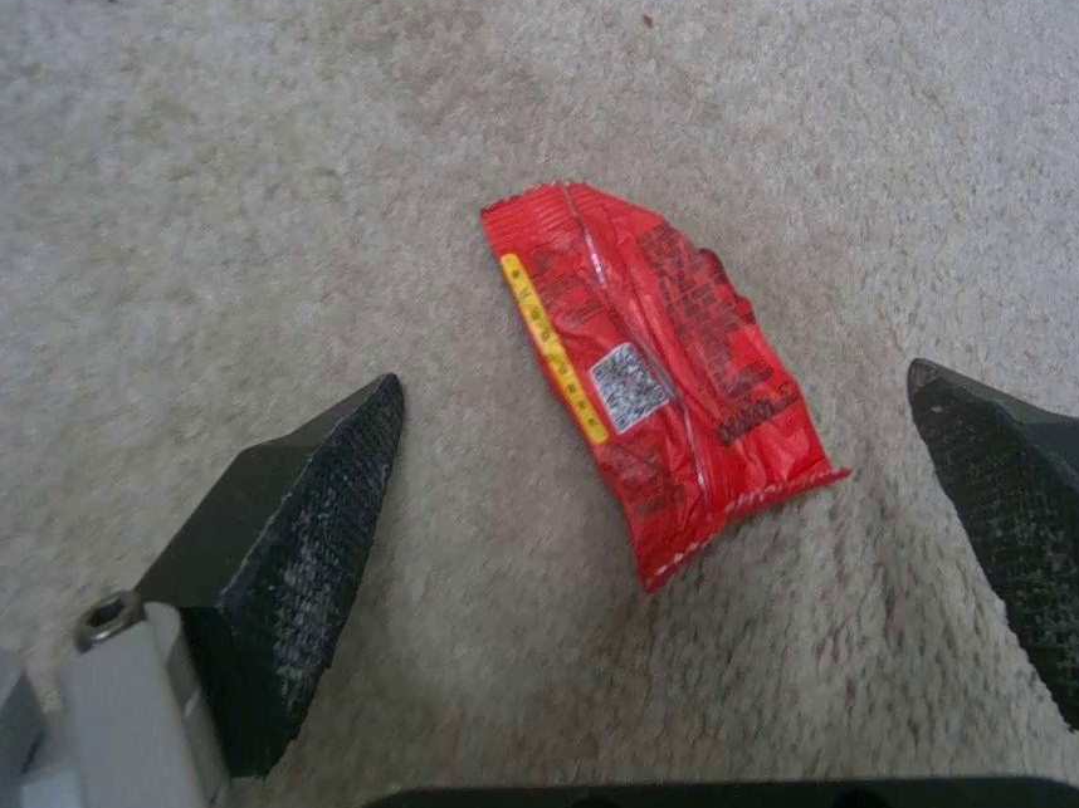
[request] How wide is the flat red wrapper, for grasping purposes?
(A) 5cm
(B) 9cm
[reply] (A) 5cm
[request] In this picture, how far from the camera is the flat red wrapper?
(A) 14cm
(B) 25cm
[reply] (A) 14cm
